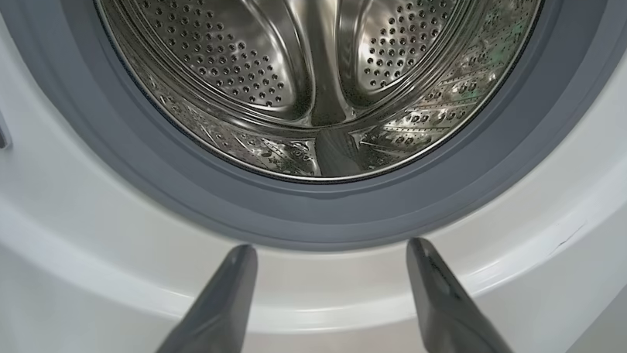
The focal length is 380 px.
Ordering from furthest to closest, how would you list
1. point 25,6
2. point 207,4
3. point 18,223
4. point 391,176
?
point 207,4
point 391,176
point 18,223
point 25,6

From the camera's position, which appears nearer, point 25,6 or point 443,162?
point 25,6

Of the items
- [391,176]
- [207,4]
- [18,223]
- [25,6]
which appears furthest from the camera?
[207,4]

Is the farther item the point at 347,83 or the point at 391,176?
the point at 347,83

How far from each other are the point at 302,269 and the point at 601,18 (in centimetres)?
25.1

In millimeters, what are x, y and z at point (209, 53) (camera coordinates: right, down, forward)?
(-127, -150, 481)

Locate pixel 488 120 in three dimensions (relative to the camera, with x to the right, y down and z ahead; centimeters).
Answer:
(13.2, -4.2, 27.9)

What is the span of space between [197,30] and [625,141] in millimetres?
442

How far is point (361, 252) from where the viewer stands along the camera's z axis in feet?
0.96

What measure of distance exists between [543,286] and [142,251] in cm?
32.5

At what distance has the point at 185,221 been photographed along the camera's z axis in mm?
254

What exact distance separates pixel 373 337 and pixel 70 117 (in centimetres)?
28.1

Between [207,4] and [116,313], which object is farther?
[207,4]

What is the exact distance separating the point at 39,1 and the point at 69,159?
0.08 metres

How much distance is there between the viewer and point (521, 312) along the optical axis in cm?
33.9

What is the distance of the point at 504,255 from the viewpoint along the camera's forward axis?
0.30 m

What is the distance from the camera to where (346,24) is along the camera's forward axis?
47.6 cm

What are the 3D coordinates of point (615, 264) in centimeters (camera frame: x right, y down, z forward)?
(26.8, 7.8, 31.3)

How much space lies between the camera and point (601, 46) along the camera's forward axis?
204 millimetres

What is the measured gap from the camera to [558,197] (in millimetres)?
275

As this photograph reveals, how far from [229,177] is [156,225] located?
0.187 ft

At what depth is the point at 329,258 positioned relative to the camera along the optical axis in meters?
0.29

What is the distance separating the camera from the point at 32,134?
7.98 inches
